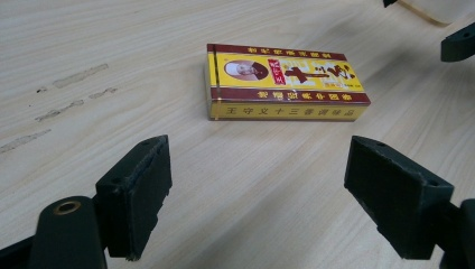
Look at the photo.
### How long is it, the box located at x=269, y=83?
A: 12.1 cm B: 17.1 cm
A: 12.1 cm

